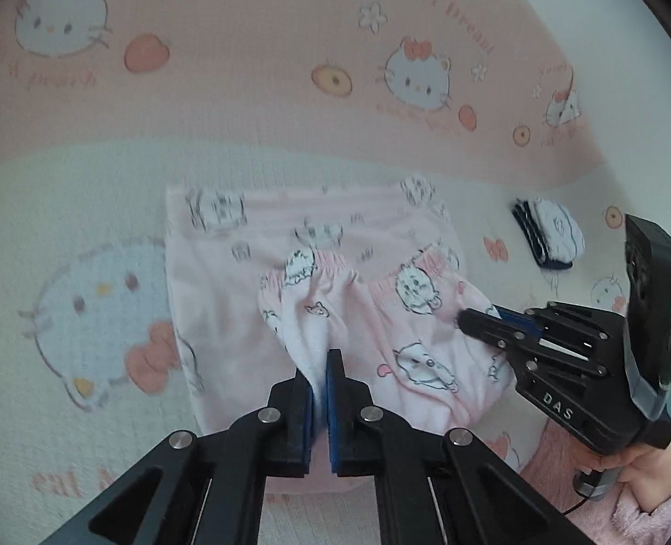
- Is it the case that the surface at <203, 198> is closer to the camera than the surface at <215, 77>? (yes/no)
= yes
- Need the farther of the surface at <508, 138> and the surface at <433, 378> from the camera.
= surface at <508, 138>
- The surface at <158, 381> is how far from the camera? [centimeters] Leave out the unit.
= 13.7
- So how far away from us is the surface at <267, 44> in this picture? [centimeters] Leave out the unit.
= 28.2
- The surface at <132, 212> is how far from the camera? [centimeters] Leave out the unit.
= 17.5
